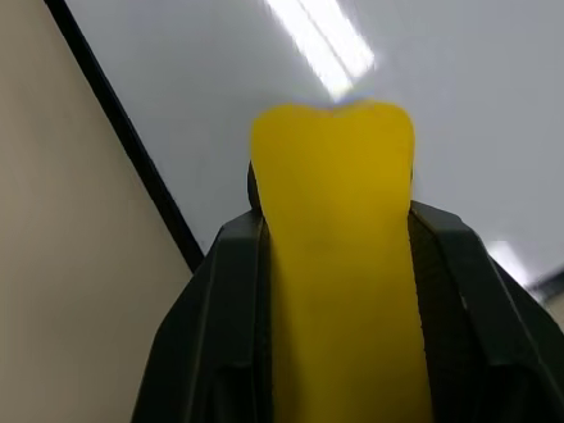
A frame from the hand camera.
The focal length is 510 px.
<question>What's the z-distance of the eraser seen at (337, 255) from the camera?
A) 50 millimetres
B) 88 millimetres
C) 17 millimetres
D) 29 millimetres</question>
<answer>B)</answer>
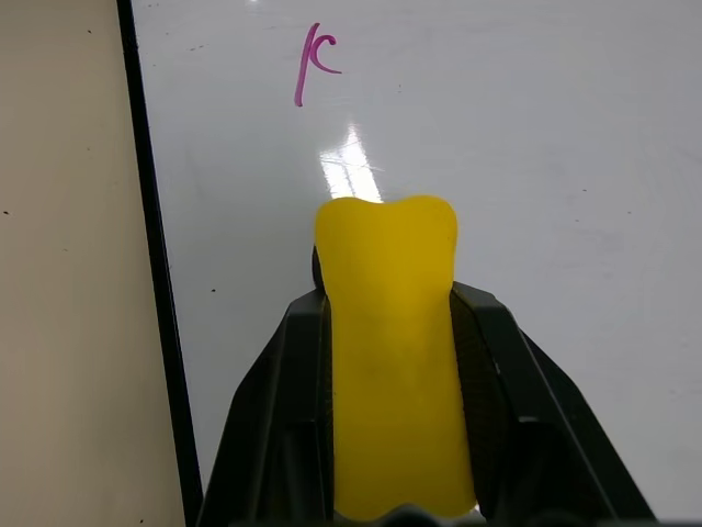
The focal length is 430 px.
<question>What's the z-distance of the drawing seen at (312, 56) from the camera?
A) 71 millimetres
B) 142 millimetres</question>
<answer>B)</answer>
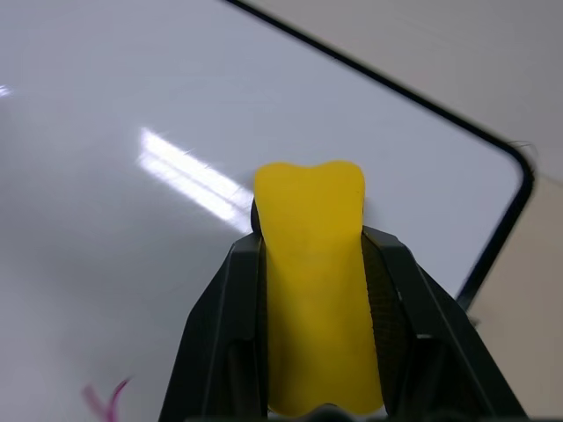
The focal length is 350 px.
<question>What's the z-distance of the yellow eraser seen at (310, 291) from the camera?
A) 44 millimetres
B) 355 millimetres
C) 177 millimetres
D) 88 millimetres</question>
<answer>D)</answer>
